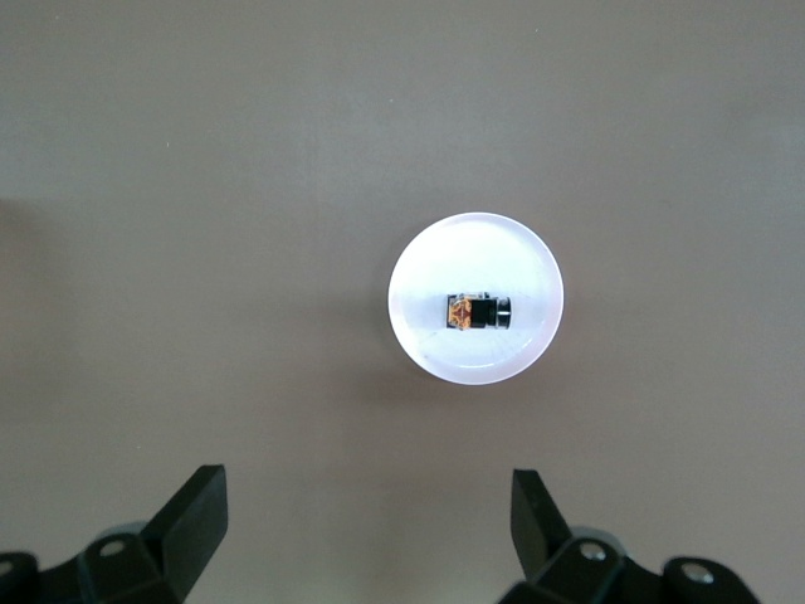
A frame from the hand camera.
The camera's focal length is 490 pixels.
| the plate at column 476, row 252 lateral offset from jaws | 89 mm right |
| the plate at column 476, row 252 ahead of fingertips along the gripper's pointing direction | 367 mm |
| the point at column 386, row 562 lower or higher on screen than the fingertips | lower |
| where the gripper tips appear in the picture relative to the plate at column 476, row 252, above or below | below |
